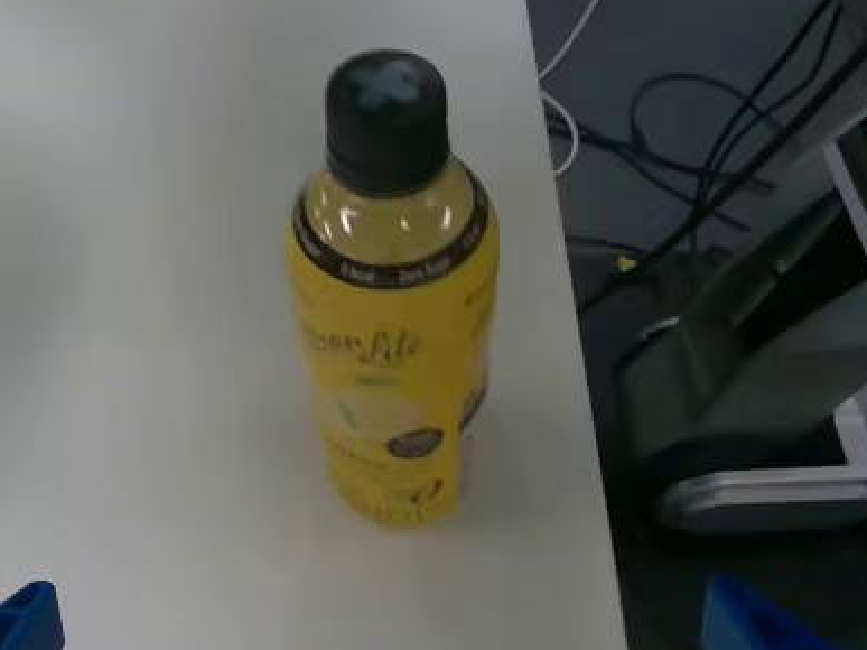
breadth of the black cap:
2.8 centimeters.
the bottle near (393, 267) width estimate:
5.9 centimeters.
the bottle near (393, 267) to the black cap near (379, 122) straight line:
4.1 centimeters.
